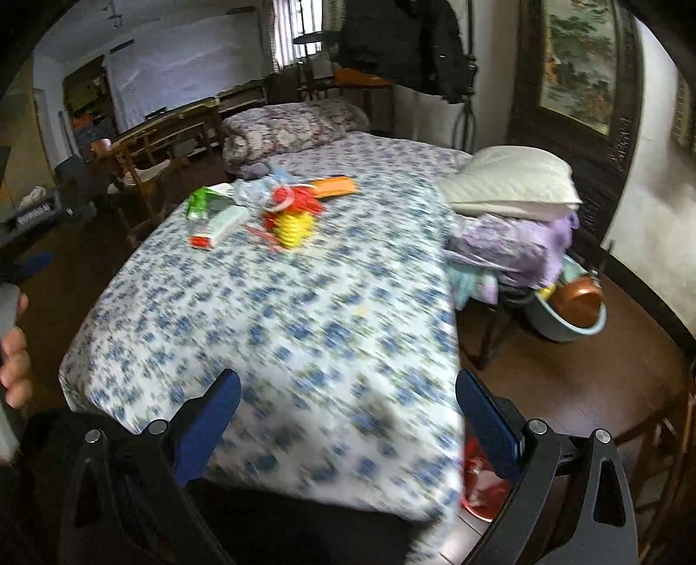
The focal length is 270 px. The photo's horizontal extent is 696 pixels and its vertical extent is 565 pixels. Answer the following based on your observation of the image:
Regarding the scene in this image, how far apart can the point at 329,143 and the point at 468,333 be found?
1.240 m

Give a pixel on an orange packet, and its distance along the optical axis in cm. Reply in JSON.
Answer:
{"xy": [335, 184], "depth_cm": 38.7}

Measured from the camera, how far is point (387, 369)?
20.3cm

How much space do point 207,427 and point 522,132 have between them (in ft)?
4.422

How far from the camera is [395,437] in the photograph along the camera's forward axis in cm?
16.7

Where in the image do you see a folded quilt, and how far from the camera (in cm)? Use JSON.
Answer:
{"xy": [291, 126], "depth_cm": 118.6}

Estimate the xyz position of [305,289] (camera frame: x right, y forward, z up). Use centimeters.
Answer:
(-4.5, 26.8, 0.7)

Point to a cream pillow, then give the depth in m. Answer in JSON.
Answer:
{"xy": [509, 180], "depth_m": 0.474}

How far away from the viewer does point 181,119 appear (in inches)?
52.00

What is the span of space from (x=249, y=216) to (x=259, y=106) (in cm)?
355.5

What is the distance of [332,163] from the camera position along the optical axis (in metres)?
1.036

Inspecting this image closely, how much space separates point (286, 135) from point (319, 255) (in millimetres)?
1209

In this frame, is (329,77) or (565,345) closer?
(565,345)

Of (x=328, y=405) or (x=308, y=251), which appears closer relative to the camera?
(x=328, y=405)

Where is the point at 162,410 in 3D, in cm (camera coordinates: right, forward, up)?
(-16.6, 17.9, -10.1)

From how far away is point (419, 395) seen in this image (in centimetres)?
18.6

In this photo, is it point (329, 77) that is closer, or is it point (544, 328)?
point (544, 328)

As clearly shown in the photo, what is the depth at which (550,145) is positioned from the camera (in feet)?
2.491

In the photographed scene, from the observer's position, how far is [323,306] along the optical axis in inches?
9.89

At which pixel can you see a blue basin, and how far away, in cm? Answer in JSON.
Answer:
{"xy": [552, 327], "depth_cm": 68.2}

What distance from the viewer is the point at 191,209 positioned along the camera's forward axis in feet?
1.041

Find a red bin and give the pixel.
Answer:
[478,486]
